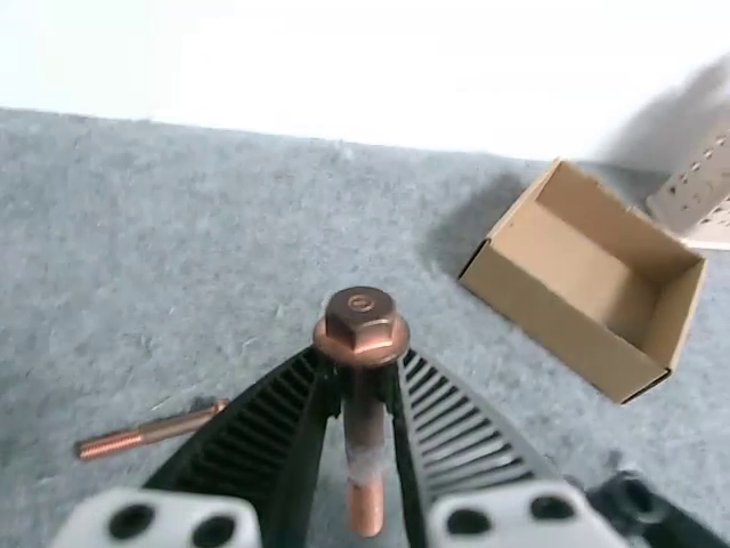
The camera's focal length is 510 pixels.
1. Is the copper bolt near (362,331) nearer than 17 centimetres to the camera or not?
yes
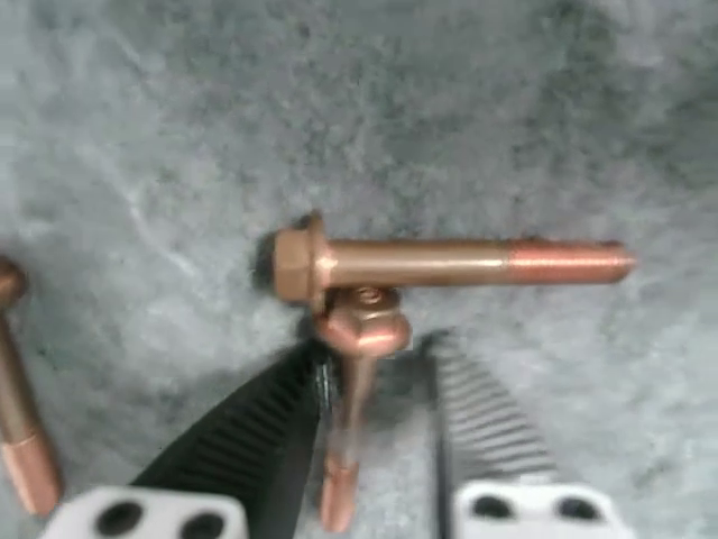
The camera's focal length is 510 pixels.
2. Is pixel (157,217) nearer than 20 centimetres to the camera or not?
yes
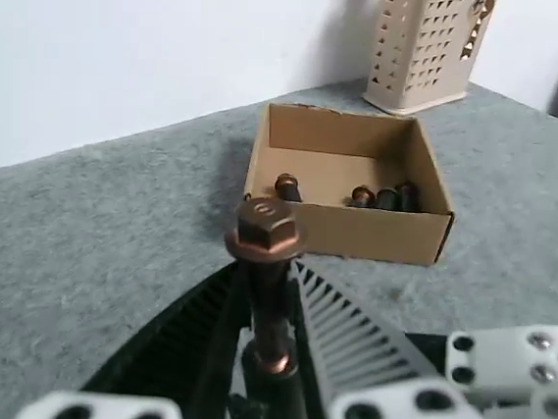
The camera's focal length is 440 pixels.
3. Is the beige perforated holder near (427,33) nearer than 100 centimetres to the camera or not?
yes
